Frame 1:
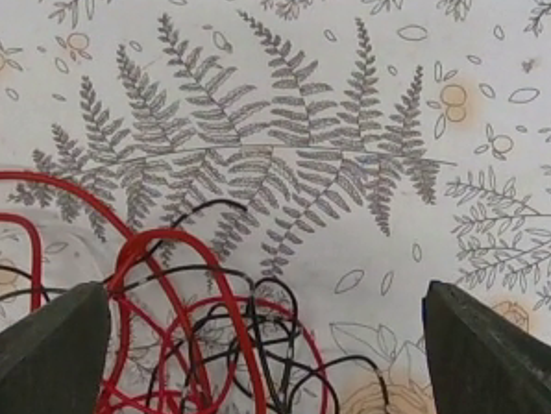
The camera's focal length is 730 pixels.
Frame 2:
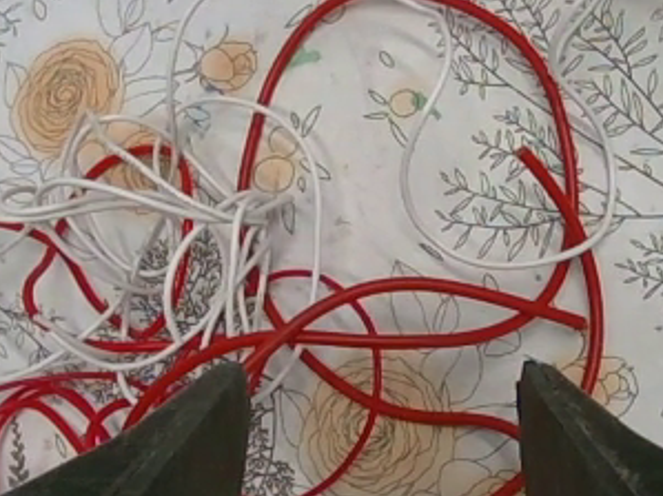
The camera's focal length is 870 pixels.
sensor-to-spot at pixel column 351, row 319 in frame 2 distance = 0.230 metres
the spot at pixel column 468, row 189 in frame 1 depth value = 0.258 metres
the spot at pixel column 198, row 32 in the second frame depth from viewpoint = 0.270 metres
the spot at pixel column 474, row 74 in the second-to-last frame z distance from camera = 0.259 metres
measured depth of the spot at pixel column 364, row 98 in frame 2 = 0.244 metres
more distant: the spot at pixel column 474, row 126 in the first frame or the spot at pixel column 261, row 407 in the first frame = the spot at pixel column 474, row 126 in the first frame
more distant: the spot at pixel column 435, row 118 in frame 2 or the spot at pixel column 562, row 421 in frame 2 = the spot at pixel column 435, row 118 in frame 2
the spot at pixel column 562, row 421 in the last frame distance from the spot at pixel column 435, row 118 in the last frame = 0.136 metres
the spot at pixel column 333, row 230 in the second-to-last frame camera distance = 0.261 metres
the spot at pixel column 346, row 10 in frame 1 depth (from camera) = 0.263 metres
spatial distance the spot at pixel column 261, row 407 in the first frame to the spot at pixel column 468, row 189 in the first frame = 0.105 metres
